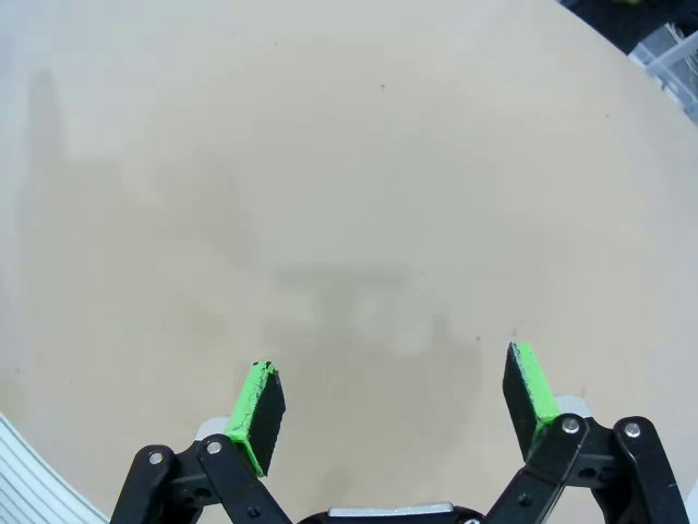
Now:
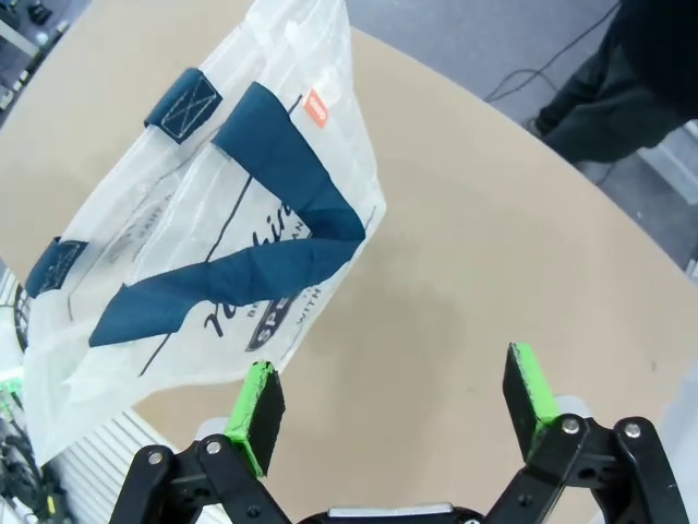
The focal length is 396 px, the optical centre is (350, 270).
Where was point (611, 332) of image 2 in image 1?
[687, 253]
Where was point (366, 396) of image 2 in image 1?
[332, 361]
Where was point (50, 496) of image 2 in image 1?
out of view
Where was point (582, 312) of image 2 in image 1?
[653, 221]
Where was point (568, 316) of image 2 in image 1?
[637, 223]
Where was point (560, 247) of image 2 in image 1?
[611, 126]
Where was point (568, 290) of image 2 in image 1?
[632, 187]
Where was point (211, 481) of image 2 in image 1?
on the gripper
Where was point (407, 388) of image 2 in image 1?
[405, 342]
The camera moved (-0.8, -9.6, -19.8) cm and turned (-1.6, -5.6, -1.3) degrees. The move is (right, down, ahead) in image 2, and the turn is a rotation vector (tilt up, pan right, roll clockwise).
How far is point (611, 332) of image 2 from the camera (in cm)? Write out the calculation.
Same point in image 1: (687, 253)
Lens distortion: too large to triangulate
Depth by eye: about 43.3 cm
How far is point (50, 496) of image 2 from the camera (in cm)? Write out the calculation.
Same point in image 1: out of view, so can't triangulate
Depth by eye: about 56.3 cm
